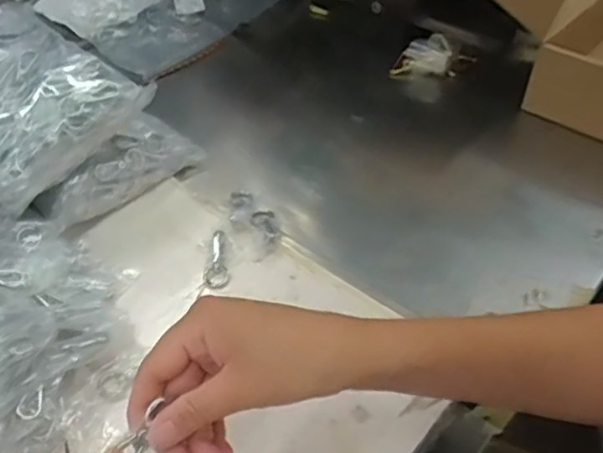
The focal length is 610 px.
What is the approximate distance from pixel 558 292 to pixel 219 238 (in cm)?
29.7

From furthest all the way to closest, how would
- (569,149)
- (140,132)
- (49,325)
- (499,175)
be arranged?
(499,175) → (569,149) → (140,132) → (49,325)

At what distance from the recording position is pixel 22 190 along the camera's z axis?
512 mm

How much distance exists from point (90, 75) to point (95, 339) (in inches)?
9.53

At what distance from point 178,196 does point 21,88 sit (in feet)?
0.621

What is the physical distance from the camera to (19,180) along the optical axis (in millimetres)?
508

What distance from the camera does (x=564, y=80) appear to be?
691 mm

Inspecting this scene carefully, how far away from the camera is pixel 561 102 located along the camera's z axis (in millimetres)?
710

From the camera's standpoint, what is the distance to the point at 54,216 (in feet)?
1.799

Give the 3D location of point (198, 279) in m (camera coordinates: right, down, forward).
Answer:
(-0.096, 0.049, 0.558)

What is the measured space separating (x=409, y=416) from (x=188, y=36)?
0.599m

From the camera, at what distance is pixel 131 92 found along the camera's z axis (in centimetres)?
55.9

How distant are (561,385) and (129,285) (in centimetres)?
35.5

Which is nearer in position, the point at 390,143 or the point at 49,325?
the point at 49,325

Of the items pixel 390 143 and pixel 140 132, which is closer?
pixel 140 132

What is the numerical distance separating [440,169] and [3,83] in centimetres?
58.9

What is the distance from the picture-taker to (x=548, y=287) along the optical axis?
1.848 ft

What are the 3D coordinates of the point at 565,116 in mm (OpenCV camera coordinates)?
(279, -116, 714)

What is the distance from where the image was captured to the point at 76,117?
52.6 centimetres

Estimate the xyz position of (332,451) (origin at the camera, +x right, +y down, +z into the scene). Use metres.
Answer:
(0.022, 0.168, 0.457)

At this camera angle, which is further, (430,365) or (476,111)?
(476,111)

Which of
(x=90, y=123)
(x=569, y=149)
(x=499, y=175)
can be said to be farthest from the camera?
(x=499, y=175)

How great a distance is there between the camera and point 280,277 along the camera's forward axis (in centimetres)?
56.8
